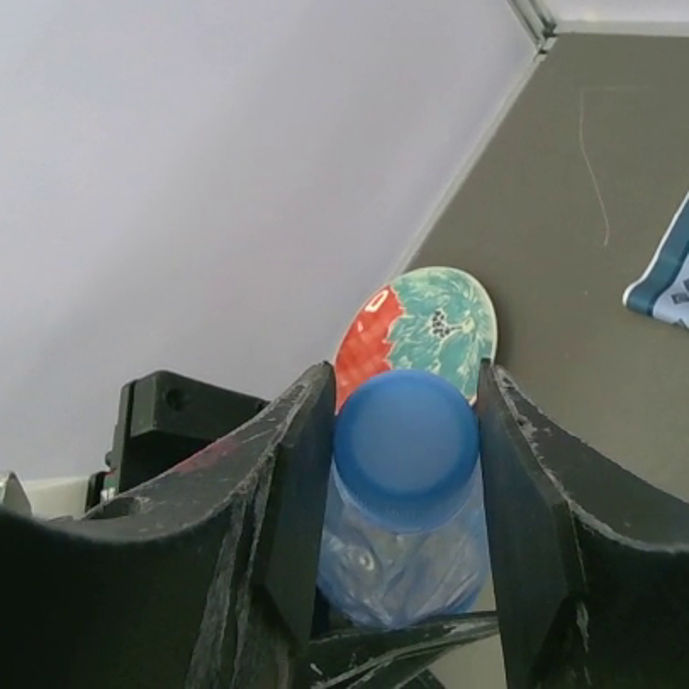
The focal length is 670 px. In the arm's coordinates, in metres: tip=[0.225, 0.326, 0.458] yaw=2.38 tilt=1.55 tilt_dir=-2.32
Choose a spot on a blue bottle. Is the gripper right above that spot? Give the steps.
Blue bottle: pixel (403, 560)
Going straight down, the gripper lands at: (407, 377)
Offset right in the picture ≈ -0.036 m
Offset up in the picture ≈ -0.022 m
Picture right, in the arm's axes = (cos(yaw), sin(yaw)) = (cos(2.38), sin(2.38)) = (-0.724, 0.690)
Picture up, in the arm's axes = (-sin(yaw), cos(yaw)) = (-0.690, -0.724)
Move = offset right * picture right + offset up * picture up = -0.036 * (-0.724, 0.690) + (-0.022) * (-0.690, -0.724) = (0.041, -0.009) m
Target = tip + move = (0.225, 0.326) + (0.041, -0.009) = (0.266, 0.317) m
Length of the move = sqrt(0.041^2 + (-0.009)^2) = 0.042 m
Lined up (within 0.02 m)? 0.042 >= 0.02, so no
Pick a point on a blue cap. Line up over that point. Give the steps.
Blue cap: pixel (408, 438)
Going straight down, the gripper lands at: (407, 377)
Offset right in the picture ≈ 0.000 m
Offset up in the picture ≈ -0.015 m
Picture right, in the arm's axes = (cos(yaw), sin(yaw)) = (cos(2.38), sin(2.38)) = (-0.724, 0.690)
Picture up, in the arm's axes = (-sin(yaw), cos(yaw)) = (-0.690, -0.724)
Move = offset right * picture right + offset up * picture up = 0.000 * (-0.724, 0.690) + (-0.015) * (-0.690, -0.724) = (0.010, 0.011) m
Target = tip + move = (0.225, 0.326) + (0.010, 0.011) = (0.235, 0.337) m
Length of the move = sqrt(0.010^2 + 0.011^2) = 0.015 m
Already lined up (within 0.02 m)? 0.015 < 0.02, so yes
